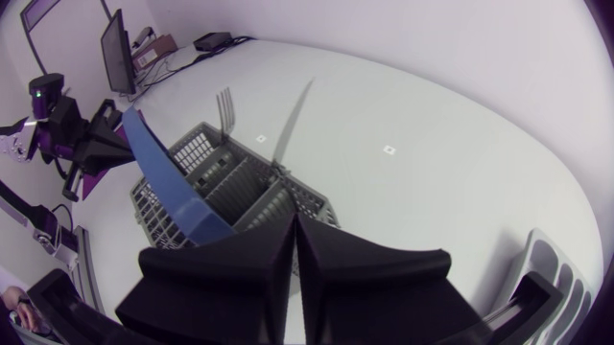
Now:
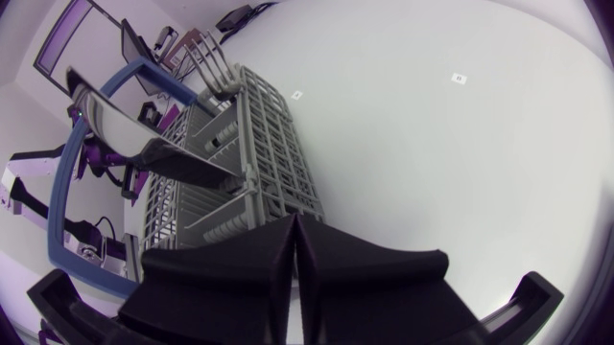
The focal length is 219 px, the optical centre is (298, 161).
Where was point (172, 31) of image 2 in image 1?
[152, 32]
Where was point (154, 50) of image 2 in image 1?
[132, 48]
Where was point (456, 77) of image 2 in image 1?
[387, 148]
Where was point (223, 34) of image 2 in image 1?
[198, 53]
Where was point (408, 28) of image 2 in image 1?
[362, 100]
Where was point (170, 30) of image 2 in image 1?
[150, 31]
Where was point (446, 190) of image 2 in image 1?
[365, 226]
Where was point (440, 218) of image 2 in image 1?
hidden
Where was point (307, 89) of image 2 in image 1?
[271, 135]
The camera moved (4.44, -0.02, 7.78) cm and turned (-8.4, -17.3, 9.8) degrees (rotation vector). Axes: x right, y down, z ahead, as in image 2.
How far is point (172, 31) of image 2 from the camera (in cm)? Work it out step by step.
In image 1: (152, 32)
Lens distortion: too large to triangulate
Estimated depth ≈ 103.1 cm
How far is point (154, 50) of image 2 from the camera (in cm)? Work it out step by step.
In image 1: (132, 48)
Lens distortion: too large to triangulate
Estimated depth ≈ 87.5 cm
